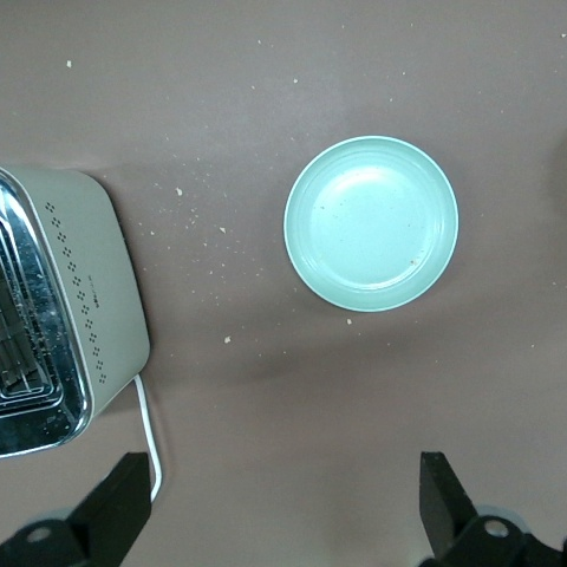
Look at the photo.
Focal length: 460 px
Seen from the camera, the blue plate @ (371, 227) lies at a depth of 54 centimeters.
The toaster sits 36 centimeters from the camera.
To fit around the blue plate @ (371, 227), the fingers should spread 20 centimeters.
